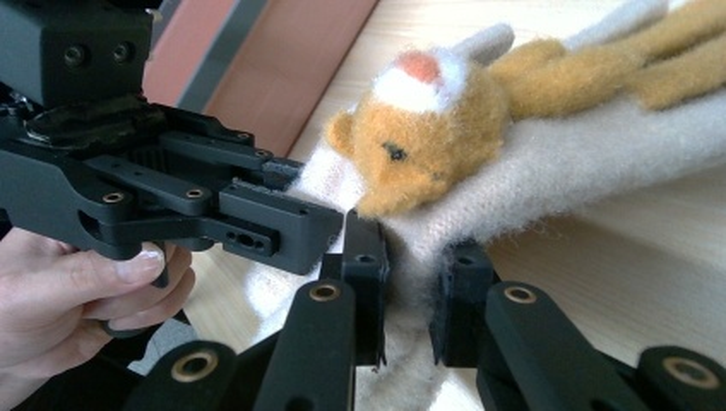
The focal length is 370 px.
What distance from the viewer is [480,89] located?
0.086 metres

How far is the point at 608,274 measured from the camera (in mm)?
134

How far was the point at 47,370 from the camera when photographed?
0.540 feet

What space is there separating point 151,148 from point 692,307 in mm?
206

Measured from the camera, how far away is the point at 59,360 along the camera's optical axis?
0.165 m

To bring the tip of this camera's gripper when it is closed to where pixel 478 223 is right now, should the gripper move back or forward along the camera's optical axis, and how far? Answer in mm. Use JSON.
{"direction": "back", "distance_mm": 23}

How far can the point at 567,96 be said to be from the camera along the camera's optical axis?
3.63 inches

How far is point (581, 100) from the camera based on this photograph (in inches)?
3.63

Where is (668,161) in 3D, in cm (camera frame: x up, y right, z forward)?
(1.0, 7.2, 8.7)

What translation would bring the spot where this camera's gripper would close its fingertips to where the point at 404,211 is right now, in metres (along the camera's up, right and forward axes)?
(0.005, 0.002, -0.018)

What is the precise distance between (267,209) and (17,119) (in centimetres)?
10.8

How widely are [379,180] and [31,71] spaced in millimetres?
127

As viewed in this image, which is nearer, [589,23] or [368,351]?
[368,351]

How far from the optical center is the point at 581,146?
90 mm

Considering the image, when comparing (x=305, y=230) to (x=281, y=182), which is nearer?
(x=305, y=230)

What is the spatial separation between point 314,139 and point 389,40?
3.51 inches

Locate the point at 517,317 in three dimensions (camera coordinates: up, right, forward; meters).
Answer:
(-0.018, 0.025, 0.061)

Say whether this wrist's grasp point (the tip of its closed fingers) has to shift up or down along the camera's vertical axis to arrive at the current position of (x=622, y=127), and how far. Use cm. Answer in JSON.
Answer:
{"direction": "up", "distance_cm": 2.5}

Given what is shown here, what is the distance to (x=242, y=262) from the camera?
280mm

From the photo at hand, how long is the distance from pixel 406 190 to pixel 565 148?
4.0 centimetres

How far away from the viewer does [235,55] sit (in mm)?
228

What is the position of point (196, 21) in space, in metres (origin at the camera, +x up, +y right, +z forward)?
(0.184, -0.167, 0.370)

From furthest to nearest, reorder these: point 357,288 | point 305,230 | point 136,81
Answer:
point 136,81
point 305,230
point 357,288

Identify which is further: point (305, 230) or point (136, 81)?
point (136, 81)

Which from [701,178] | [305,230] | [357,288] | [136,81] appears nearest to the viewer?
[357,288]

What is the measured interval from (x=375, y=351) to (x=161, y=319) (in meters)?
0.145

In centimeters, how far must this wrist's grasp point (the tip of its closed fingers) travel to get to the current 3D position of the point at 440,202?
2.5
